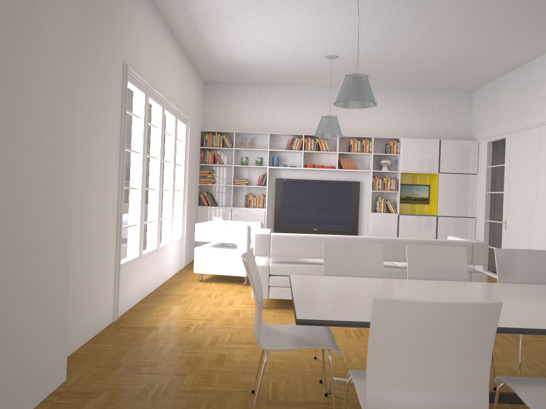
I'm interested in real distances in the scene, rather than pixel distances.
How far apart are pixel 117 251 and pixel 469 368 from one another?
3.57 m

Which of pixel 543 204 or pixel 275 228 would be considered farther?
pixel 275 228

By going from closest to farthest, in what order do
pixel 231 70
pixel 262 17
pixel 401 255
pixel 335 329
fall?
pixel 335 329
pixel 401 255
pixel 262 17
pixel 231 70

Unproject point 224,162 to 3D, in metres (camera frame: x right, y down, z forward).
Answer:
(-0.96, -0.65, 9.40)

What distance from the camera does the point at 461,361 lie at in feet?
5.87

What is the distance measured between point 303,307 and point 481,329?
2.92 feet

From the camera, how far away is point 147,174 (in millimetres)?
5774

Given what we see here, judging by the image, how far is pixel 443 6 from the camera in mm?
5369

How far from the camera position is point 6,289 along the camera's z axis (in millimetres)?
2406

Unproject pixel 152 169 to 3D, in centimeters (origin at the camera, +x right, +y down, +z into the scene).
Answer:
(-152, -32, 598)

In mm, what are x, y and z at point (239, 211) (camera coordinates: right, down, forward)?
(-651, 319, 9096)

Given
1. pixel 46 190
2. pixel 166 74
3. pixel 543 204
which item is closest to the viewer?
pixel 46 190

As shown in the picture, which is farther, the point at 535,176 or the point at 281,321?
the point at 535,176

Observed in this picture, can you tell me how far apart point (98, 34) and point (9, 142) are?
6.23 feet

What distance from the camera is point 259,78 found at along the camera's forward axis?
29.6 ft

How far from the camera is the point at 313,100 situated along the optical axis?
9475 millimetres

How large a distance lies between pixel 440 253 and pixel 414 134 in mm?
6094

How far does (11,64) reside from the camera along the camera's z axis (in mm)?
2371

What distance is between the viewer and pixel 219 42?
22.8ft

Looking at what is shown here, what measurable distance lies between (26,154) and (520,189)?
717cm

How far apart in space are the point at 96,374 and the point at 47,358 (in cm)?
48

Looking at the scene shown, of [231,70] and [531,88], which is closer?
[531,88]

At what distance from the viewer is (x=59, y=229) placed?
297cm
